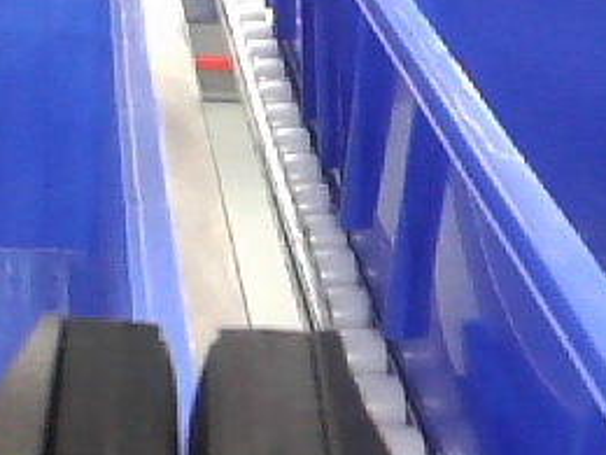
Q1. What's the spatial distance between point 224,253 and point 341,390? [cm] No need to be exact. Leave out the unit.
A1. 49

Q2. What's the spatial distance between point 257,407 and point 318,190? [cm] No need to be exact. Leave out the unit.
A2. 63

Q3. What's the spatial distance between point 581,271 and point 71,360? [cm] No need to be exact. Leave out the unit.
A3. 28

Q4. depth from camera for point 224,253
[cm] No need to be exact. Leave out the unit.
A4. 59

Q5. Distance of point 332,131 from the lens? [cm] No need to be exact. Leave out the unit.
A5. 72

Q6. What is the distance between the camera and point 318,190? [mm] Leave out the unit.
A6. 732

